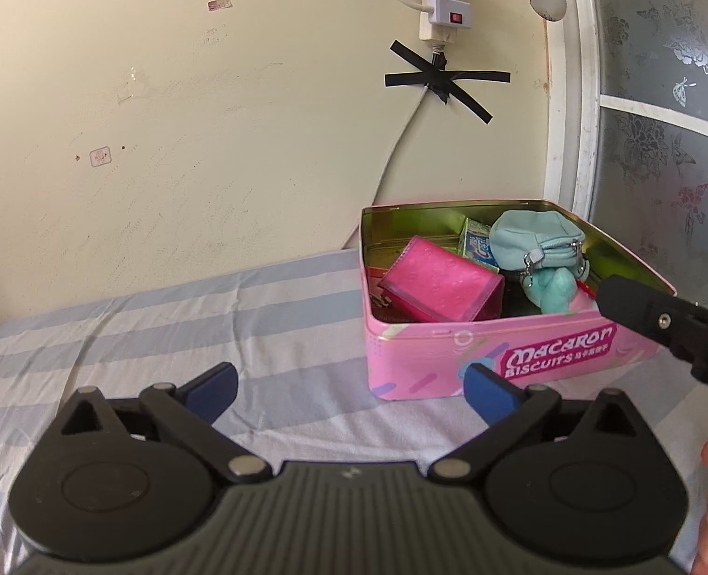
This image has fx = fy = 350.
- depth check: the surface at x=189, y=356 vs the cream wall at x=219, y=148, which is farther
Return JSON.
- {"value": "cream wall at x=219, y=148"}
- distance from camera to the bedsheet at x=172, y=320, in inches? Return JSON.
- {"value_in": 15.0}
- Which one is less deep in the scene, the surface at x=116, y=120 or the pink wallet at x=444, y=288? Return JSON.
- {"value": "pink wallet at x=444, y=288"}
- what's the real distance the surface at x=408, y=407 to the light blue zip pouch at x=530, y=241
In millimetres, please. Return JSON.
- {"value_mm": 168}
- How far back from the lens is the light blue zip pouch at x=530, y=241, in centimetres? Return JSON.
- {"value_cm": 26.4}
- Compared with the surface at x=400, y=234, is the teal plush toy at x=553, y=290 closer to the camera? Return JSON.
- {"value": true}
